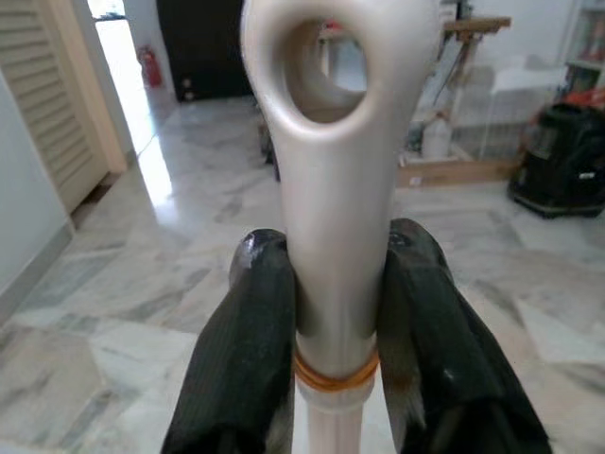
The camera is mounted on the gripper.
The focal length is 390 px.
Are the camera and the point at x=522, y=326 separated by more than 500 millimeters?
Yes

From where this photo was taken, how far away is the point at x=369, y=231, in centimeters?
The point at x=369, y=231 sits about 7.2 centimeters away.

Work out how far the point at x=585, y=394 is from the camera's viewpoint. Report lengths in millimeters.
The depth is 908 millimeters.

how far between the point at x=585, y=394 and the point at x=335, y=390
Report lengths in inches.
Roughly 43.0 inches.

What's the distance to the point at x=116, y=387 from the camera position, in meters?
About 0.992 meters from the camera.

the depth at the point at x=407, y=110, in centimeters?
Depth: 6.3 centimeters.

